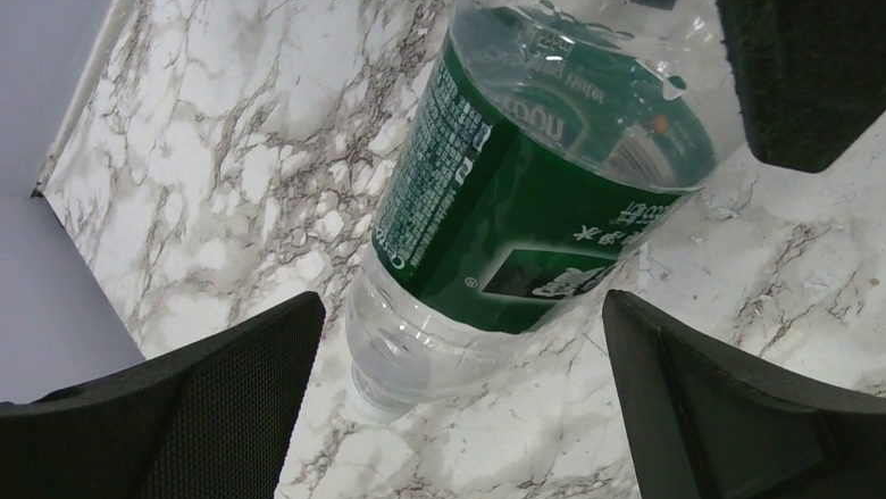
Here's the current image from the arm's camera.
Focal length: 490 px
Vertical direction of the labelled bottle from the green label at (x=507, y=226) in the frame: up
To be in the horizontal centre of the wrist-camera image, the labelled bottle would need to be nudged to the left.
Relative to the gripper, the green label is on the right.
